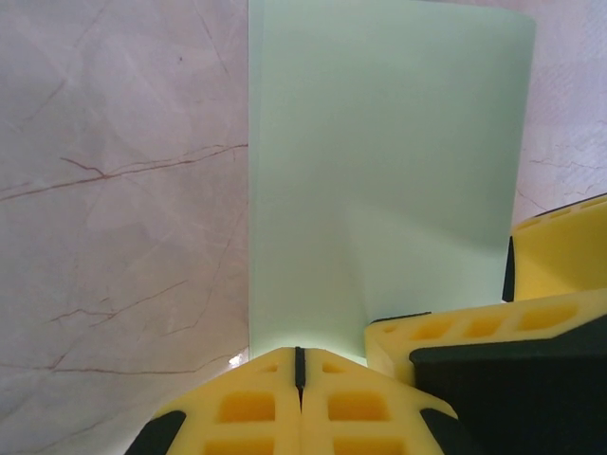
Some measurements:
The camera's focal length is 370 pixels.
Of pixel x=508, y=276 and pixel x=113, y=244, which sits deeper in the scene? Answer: Pixel x=508, y=276.
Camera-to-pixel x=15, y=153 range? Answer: 64 mm.
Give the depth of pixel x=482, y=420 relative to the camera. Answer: 62 mm.
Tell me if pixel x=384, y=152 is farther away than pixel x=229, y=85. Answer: Yep.
